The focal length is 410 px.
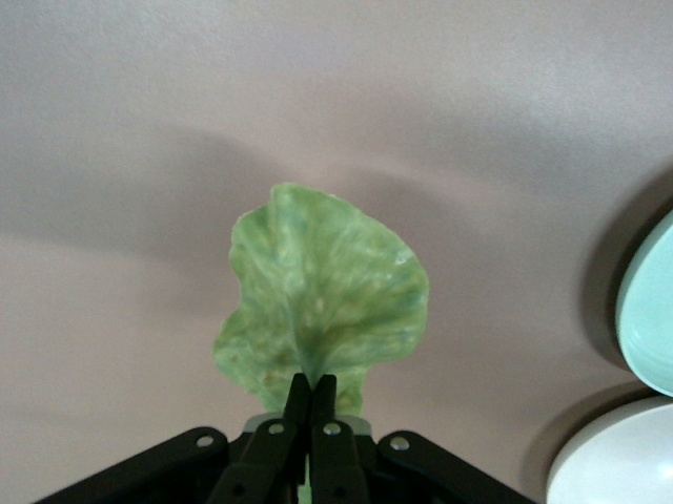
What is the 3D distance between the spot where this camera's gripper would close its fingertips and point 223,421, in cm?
21.3

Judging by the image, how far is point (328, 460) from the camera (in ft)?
0.329

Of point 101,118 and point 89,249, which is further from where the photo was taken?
point 89,249

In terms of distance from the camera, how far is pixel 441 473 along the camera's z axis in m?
0.098

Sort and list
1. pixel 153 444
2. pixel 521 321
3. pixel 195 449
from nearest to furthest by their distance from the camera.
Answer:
pixel 195 449, pixel 521 321, pixel 153 444

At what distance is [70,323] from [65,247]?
0.063 meters

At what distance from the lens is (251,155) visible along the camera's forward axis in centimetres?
24.7

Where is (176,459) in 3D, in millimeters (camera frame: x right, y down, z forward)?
(-41, 51, 102)

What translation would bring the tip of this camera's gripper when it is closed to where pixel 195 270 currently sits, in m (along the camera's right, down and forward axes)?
(-0.089, -0.053, 0.116)

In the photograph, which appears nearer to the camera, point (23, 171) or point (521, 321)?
point (23, 171)

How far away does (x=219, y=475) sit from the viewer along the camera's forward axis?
107 mm

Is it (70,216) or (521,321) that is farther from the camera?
(521,321)

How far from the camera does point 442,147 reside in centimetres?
24.9

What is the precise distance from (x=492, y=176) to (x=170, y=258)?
218 millimetres

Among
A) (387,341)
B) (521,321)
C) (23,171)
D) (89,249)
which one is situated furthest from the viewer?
(521,321)

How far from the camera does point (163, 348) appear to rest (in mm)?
308

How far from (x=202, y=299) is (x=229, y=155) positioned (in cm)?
10.6

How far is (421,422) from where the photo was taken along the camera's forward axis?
35.0cm

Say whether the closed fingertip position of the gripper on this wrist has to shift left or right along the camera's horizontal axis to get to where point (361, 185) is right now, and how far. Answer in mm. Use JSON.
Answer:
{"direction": "right", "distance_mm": 24}

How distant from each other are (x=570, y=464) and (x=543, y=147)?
0.281m

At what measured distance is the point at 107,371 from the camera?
1.035ft

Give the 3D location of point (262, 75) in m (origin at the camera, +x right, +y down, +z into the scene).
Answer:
(-0.043, -0.102, 0.228)

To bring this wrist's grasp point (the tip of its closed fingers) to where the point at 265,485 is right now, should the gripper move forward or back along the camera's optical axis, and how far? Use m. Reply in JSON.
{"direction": "back", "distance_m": 0.077}

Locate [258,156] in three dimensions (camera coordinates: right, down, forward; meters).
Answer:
(-0.050, -0.061, 0.248)

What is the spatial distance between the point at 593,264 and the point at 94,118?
338 mm

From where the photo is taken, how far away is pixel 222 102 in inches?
9.20

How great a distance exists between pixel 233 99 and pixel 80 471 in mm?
359
